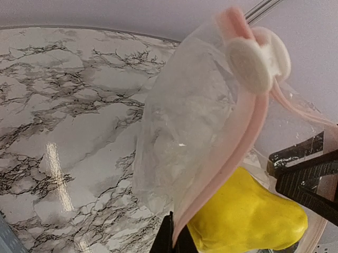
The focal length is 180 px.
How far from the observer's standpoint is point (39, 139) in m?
0.215

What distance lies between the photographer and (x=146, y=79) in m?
0.391

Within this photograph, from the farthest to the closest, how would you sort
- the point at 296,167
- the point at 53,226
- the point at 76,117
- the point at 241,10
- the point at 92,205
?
1. the point at 241,10
2. the point at 76,117
3. the point at 92,205
4. the point at 53,226
5. the point at 296,167

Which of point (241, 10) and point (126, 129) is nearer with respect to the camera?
point (126, 129)

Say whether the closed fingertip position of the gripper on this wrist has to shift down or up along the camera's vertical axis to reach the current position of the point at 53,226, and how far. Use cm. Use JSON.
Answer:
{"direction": "down", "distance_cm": 8.0}

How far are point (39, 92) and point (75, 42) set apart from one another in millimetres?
143

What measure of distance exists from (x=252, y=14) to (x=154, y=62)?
0.418m

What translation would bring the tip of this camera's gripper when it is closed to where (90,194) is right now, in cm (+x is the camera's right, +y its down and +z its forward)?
(-12.2, 4.4, 14.2)

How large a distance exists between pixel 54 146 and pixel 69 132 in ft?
0.105

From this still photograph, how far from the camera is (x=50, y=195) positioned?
0.198 m

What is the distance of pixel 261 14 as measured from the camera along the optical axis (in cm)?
49.1

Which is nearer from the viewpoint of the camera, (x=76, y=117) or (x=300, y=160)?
(x=300, y=160)

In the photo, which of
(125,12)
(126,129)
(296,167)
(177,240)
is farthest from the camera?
(125,12)

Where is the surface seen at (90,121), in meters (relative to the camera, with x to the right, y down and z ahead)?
(-0.136, -0.014, 0.278)

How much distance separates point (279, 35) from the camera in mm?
474

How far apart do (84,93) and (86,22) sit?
21.5 centimetres

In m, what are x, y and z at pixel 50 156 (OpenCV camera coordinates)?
(-0.179, 0.039, 0.218)

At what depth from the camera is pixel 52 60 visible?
0.265 meters

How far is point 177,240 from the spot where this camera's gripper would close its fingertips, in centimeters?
2.6

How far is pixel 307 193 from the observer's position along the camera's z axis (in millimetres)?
87

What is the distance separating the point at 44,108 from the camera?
23.3 cm

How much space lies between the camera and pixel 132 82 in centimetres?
36.2

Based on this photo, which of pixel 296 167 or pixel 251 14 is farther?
pixel 251 14

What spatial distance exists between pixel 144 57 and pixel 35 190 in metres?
0.367

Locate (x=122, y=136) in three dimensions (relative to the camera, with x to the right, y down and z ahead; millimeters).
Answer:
(-87, 11, 305)

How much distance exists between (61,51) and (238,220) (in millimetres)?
383

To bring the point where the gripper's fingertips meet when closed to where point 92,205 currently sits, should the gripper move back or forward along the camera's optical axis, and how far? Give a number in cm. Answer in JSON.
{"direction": "forward", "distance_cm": 13.7}
